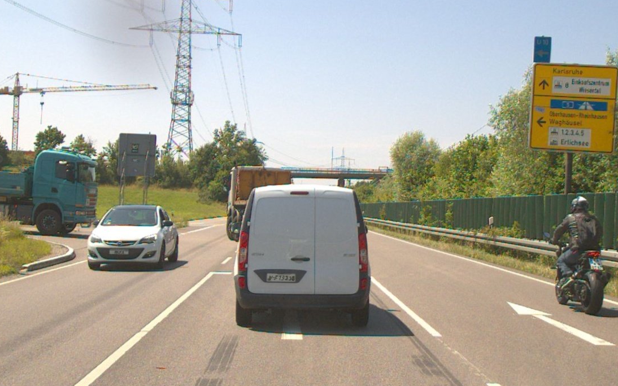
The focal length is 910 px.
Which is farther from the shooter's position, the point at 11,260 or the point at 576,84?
the point at 576,84

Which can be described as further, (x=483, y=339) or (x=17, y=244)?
(x=17, y=244)

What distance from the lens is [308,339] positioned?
10.7 m

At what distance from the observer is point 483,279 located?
19.9 metres

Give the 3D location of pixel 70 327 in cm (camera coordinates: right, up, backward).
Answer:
(-303, -163, -1152)

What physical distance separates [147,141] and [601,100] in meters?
35.1

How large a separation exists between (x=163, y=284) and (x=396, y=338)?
25.8ft

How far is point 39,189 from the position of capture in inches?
1484

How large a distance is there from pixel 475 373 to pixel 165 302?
7221 millimetres

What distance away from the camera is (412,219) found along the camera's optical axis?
5108 centimetres

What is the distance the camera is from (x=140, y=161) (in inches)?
2247

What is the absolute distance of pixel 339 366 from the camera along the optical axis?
345 inches

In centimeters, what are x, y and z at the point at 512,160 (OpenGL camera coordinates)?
(836, 128, -3765)

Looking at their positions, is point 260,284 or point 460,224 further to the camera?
point 460,224

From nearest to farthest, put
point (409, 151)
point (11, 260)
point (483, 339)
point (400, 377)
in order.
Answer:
point (400, 377) < point (483, 339) < point (11, 260) < point (409, 151)

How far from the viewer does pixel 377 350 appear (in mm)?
9812

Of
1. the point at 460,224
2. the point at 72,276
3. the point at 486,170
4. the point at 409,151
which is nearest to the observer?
the point at 72,276

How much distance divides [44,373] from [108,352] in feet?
3.68

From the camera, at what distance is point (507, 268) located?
77.1ft

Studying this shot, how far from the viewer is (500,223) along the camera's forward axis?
30.2 metres

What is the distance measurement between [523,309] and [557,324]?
1.77 metres

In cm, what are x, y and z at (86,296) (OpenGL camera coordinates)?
(-375, -166, -1532)

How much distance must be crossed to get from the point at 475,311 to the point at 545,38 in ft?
52.6
